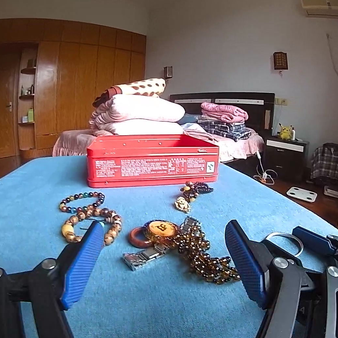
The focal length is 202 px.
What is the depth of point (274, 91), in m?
2.22
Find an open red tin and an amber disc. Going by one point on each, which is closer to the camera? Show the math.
Open red tin: pixel (153, 164), depth ≈ 34.9 cm
Amber disc: pixel (163, 229), depth ≈ 19.1 cm
Comparison: 19.1 < 34.9
Answer: amber disc
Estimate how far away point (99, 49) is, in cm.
325.3
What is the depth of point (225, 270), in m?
0.14
